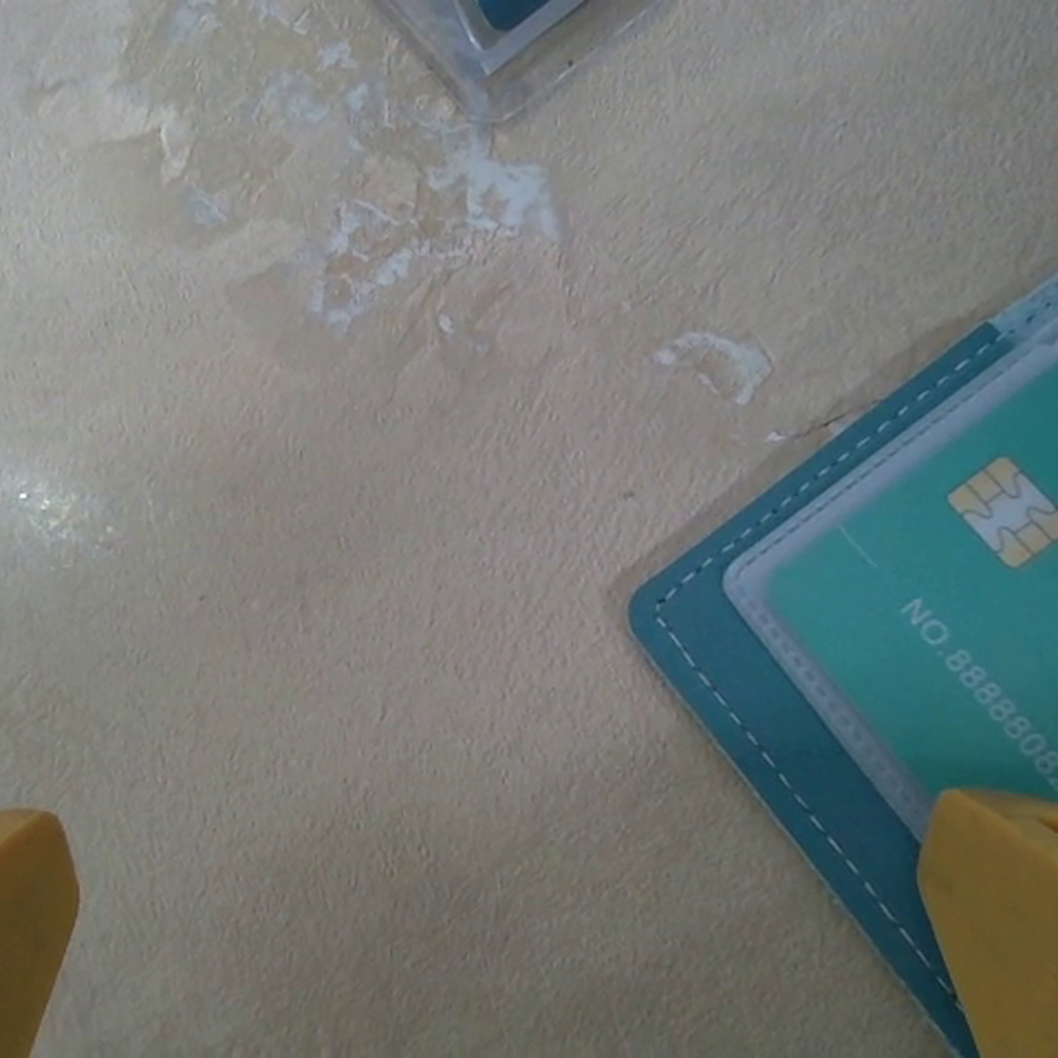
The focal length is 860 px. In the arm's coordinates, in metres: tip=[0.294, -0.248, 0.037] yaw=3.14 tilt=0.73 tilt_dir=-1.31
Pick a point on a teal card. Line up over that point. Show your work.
Teal card: pixel (990, 607)
Where the gripper would land: (522, 820)
Gap right in the picture ≈ 0.056 m
Gap up in the picture ≈ 0.025 m
Picture right, in the arm's axes = (cos(yaw), sin(yaw)) = (cos(3.14), sin(3.14)) = (-1.000, 0.002)
Picture up, in the arm's axes = (-sin(yaw), cos(yaw)) = (-0.002, -1.000)
Move = gap right · picture right + gap up · picture up = 0.056 · (-1.000, 0.002) + 0.025 · (-0.002, -1.000) = (-0.056, -0.025) m
New position = tip + move = (0.294, -0.248) + (-0.056, -0.025) = (0.238, -0.273) m
Length of the move = √((-0.056)² + (-0.025)²) = 0.061 m
Already lined up (within 0.02 m)? 0.061 ≥ 0.02, so no
